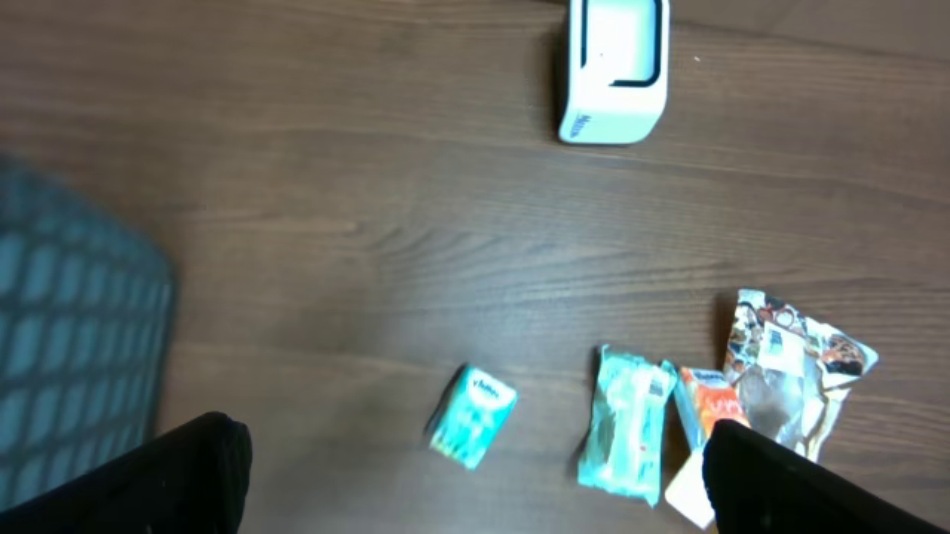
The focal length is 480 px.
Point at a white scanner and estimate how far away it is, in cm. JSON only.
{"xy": [618, 28], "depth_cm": 40.9}
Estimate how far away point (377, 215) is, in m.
0.448
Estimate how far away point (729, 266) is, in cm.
47.7
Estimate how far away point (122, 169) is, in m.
0.429
